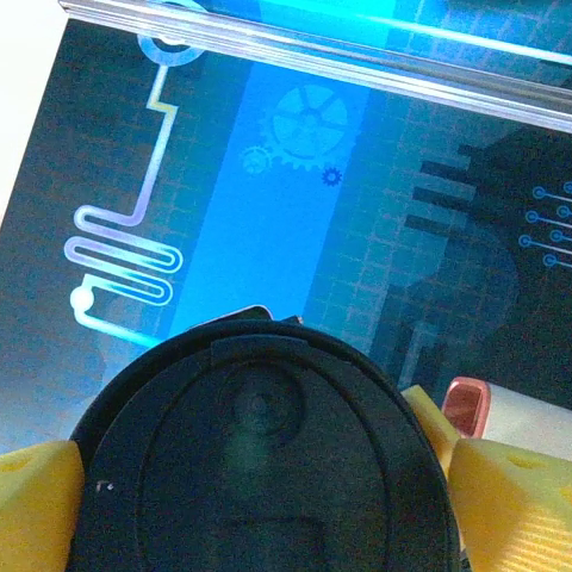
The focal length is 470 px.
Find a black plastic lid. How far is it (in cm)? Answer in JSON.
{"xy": [252, 446], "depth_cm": 9.2}
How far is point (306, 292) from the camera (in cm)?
71.2
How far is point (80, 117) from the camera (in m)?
0.782
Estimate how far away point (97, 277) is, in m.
0.759
